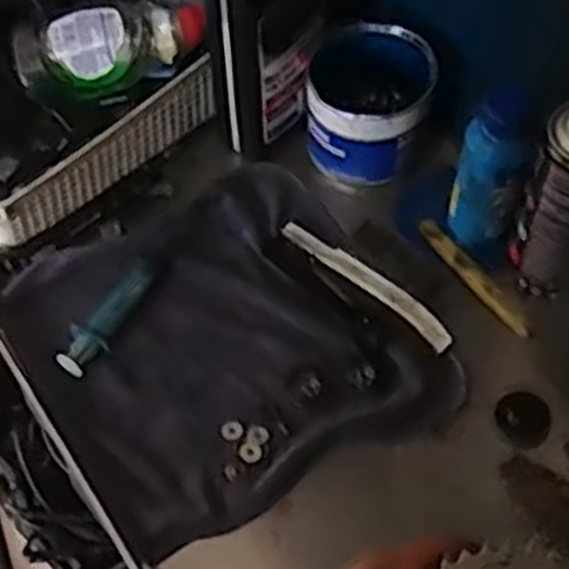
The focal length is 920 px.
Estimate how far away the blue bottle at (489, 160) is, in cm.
67.3
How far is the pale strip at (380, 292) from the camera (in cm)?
72.6
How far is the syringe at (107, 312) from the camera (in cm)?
71.2
